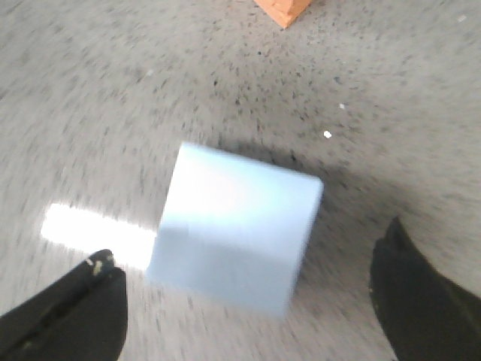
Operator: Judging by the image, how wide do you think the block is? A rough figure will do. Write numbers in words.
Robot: Six centimetres
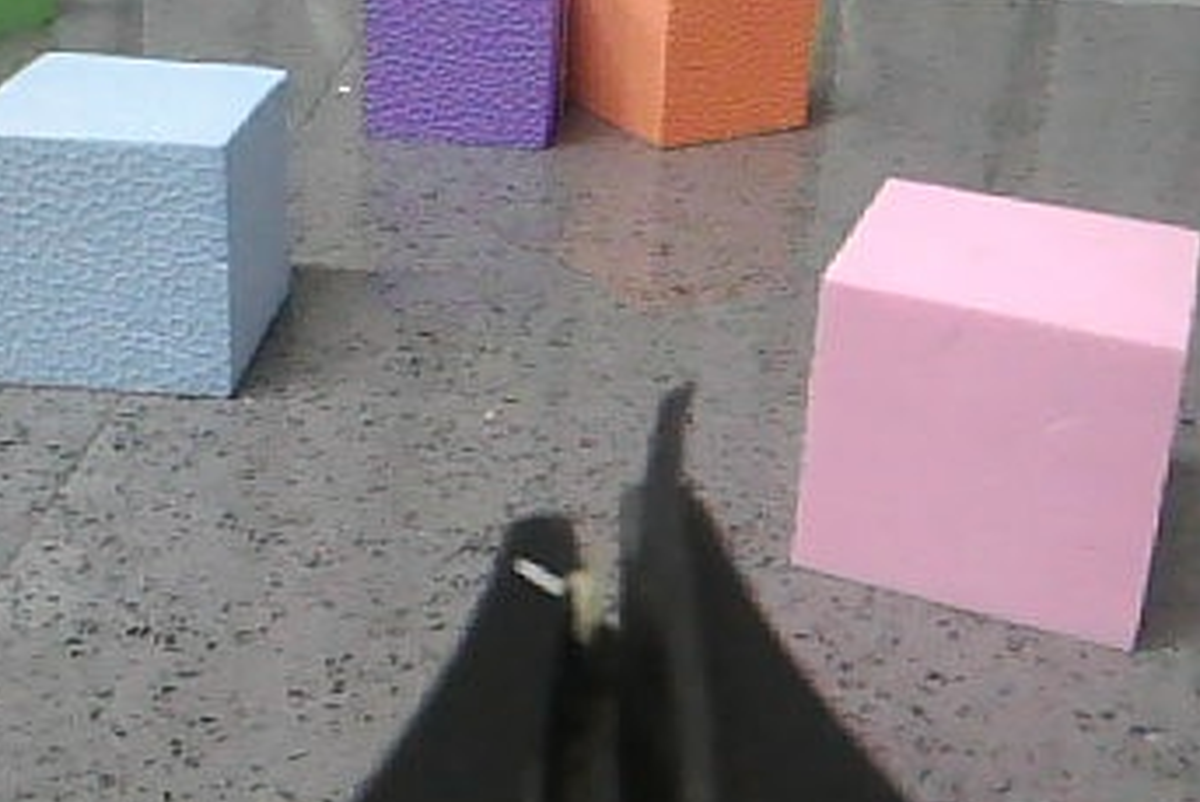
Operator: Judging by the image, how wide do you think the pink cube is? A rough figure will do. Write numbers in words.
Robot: Six centimetres
